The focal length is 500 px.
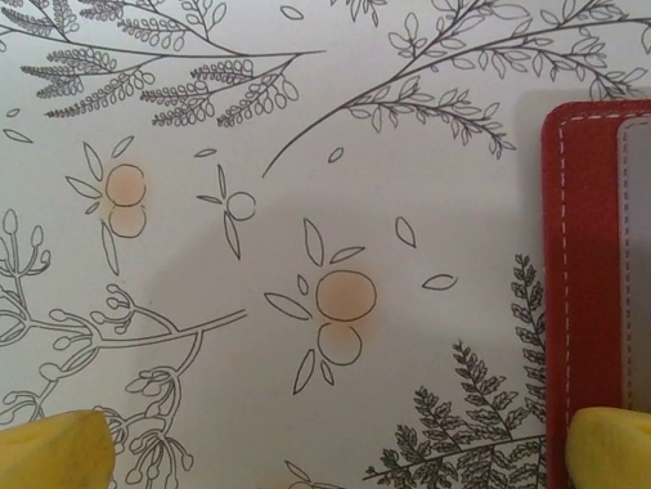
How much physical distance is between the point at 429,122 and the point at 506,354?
0.049 meters

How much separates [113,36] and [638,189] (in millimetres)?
120

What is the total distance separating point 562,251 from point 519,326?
0.055ft

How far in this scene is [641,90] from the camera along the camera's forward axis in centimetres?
9.3

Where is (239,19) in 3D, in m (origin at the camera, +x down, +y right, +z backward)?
(-0.051, -0.019, -0.114)

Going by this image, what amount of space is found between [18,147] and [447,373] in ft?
0.379

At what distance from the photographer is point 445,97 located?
4.02 inches

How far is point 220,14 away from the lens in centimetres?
11.5

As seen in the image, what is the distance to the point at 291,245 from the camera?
108 millimetres

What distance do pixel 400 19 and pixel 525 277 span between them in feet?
0.195

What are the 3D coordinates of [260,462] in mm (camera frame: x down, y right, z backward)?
(47, -14, -108)

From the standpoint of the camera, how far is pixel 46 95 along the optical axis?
12.6 cm

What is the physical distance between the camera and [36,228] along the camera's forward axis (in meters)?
0.124

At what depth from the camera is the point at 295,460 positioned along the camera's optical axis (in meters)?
0.106

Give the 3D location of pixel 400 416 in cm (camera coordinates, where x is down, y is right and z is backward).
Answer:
(3.5, 1.5, -10.1)

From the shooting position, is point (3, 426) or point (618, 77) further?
point (3, 426)

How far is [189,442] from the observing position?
11.2cm

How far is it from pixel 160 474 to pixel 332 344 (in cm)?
5.0

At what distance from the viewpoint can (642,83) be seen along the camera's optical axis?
9.3cm

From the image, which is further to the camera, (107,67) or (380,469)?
(107,67)
